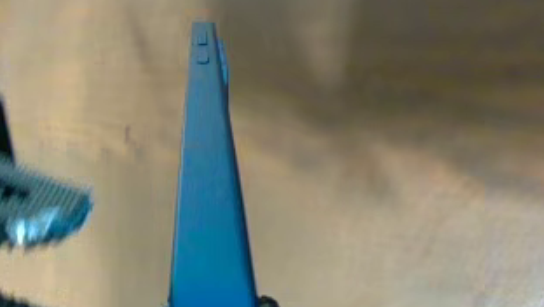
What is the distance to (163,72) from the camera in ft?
1.204

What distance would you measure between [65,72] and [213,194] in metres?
0.462

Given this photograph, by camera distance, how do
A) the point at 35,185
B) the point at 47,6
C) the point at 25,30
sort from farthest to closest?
the point at 25,30, the point at 47,6, the point at 35,185

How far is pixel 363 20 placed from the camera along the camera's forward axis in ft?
0.782

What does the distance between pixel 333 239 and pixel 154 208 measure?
6.18 inches

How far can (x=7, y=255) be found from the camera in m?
0.621

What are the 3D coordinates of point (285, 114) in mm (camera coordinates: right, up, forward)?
(5, 19, 271)

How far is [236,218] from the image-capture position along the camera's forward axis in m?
0.095

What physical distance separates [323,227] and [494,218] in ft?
0.247

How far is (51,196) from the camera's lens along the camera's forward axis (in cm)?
14.5

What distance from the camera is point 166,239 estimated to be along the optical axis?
346mm

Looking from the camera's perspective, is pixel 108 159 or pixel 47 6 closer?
pixel 108 159

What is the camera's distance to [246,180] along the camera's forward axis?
29.0 centimetres

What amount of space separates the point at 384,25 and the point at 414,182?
63 mm

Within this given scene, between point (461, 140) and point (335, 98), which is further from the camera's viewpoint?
point (335, 98)

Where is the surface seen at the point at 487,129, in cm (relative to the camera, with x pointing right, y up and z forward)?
(6.9, 0.8, 19.4)

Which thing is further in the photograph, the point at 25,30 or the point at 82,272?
the point at 25,30

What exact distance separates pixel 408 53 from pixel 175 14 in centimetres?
18.9

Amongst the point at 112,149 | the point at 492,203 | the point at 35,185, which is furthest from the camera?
the point at 112,149

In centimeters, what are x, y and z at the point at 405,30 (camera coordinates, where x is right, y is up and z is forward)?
(5.0, 4.7, 22.2)

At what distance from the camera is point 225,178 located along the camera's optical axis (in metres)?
0.105

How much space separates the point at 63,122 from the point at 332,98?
341 mm

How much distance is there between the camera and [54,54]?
21.38 inches
